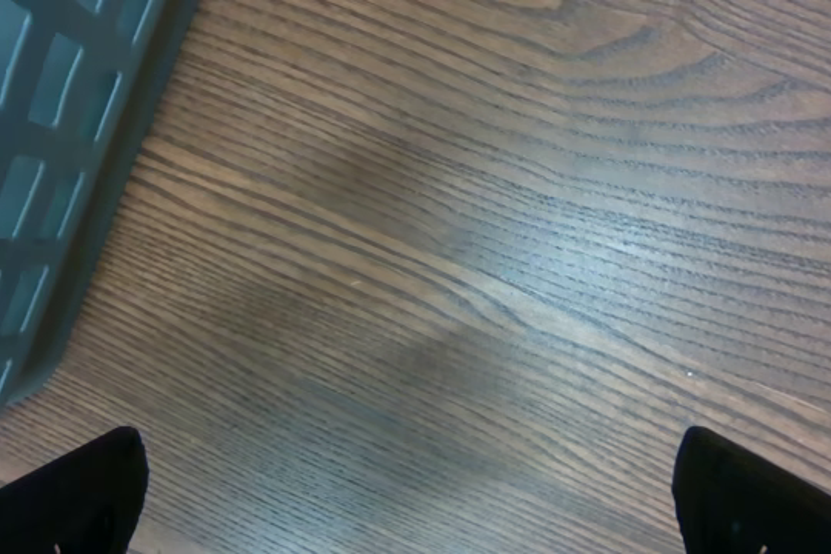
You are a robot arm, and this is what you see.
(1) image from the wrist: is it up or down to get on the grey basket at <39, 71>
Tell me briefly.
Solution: The gripper should go up.
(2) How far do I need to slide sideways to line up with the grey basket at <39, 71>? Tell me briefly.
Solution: Estimate: 10 cm to the left.
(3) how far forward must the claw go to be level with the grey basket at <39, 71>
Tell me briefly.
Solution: Close to 8 cm.
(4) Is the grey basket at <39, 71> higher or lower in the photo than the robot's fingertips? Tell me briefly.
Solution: The grey basket at <39, 71> is higher in the photo.
